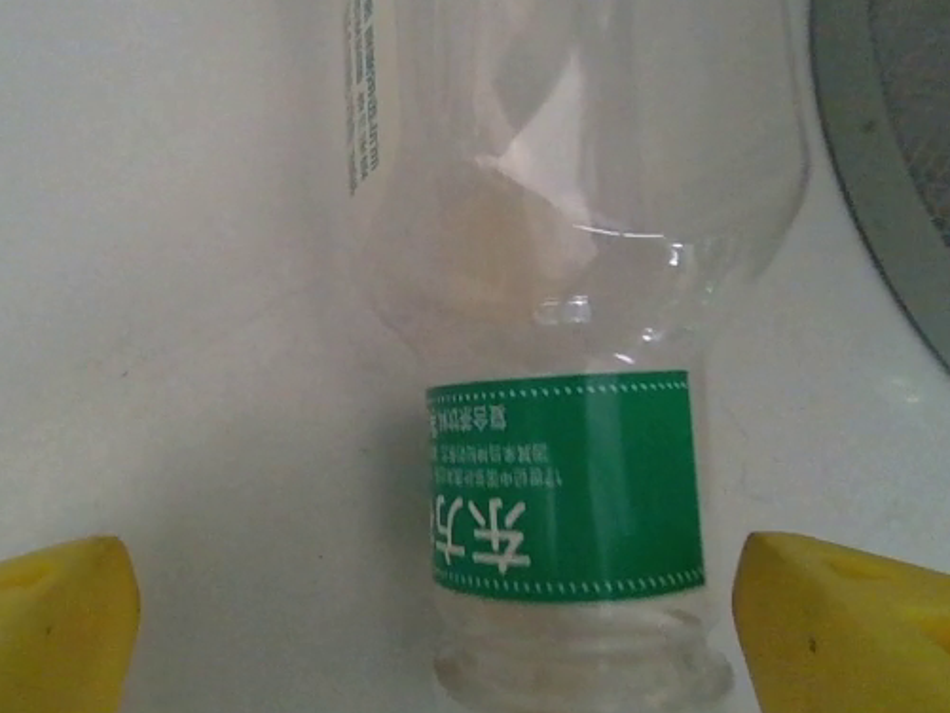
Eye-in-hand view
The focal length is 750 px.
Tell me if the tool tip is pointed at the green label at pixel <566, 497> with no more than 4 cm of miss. Yep.
